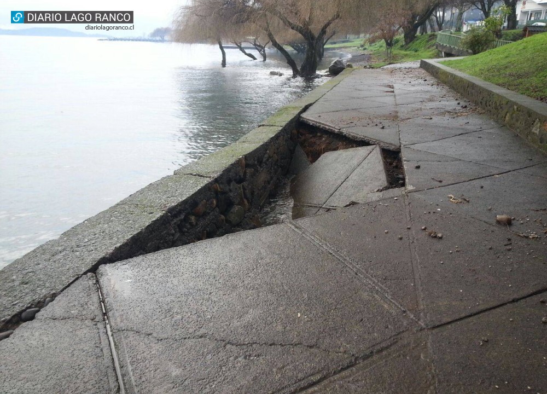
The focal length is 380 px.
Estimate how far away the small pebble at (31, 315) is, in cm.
161.1
